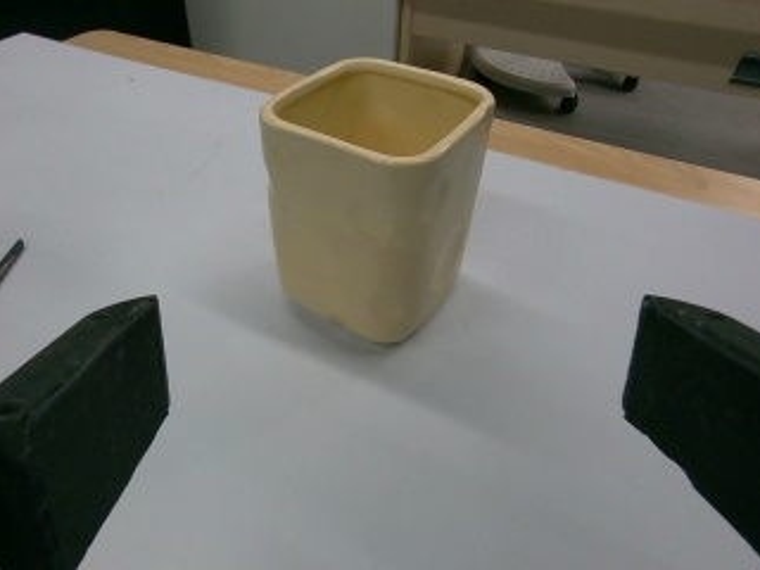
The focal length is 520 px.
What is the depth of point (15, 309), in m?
0.28
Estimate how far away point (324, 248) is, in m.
0.23
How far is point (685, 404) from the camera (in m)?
0.08
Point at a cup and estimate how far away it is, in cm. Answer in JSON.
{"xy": [376, 198], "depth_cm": 19.4}
